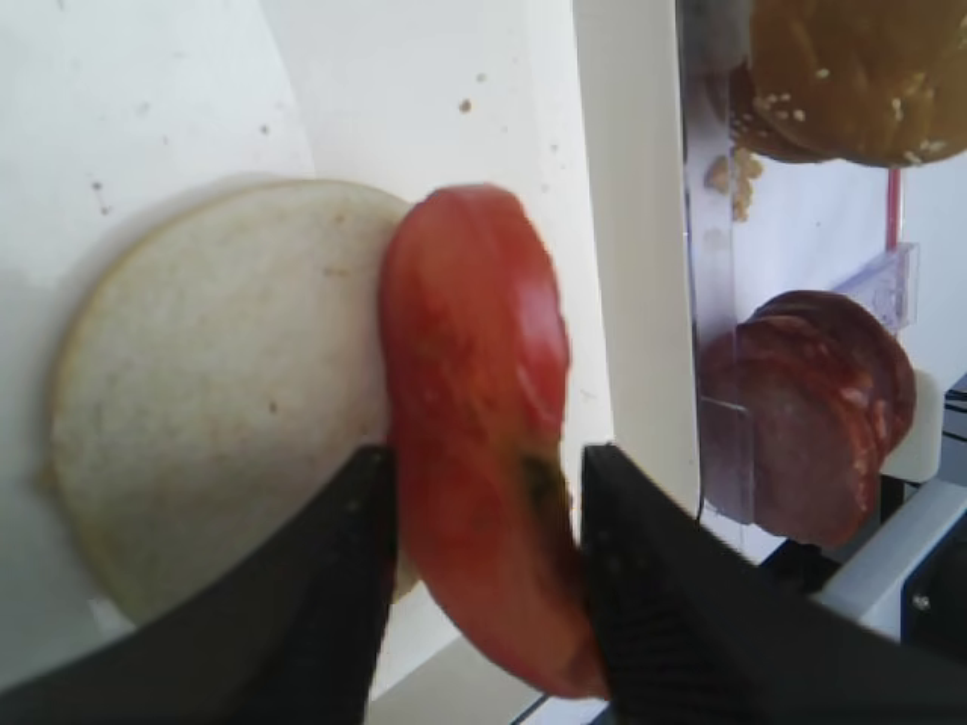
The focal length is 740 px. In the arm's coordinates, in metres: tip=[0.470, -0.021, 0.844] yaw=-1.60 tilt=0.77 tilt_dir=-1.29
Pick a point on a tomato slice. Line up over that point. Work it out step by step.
Tomato slice: at (481, 425)
Where the gripper would land: (491, 498)
Gap right in the picture ≈ -0.003 m
Gap up in the picture ≈ 0.014 m
Picture right, in the arm's axes = (cos(yaw), sin(yaw)) = (cos(-1.60), sin(-1.60)) = (-0.029, -1.000)
Picture up, in the arm's axes = (-sin(yaw), cos(yaw)) = (1.000, -0.029)
Move = gap right × picture right + gap up × picture up = -0.003 × (-0.029, -1.000) + 0.014 × (1.000, -0.029) = (0.014, 0.003) m
Target = tip + move = (0.470, -0.021) + (0.014, 0.003) = (0.484, -0.018) m
Distance to move = √(0.014² + 0.003²) = 0.014 m
Lined up to begin with (within 0.02 m)? 0.014 < 0.02, so yes
